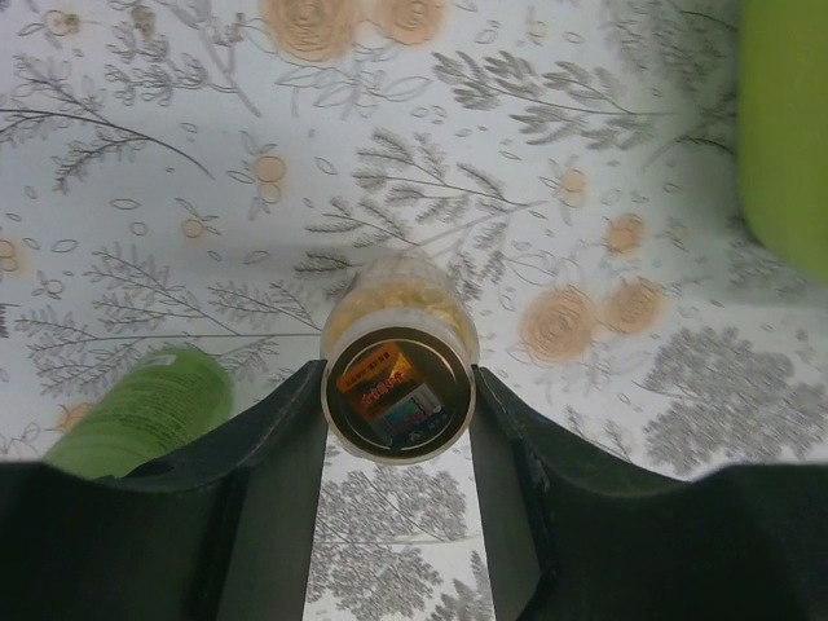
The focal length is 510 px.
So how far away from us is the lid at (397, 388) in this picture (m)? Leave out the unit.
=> 0.130
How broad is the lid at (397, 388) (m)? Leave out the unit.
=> 0.037
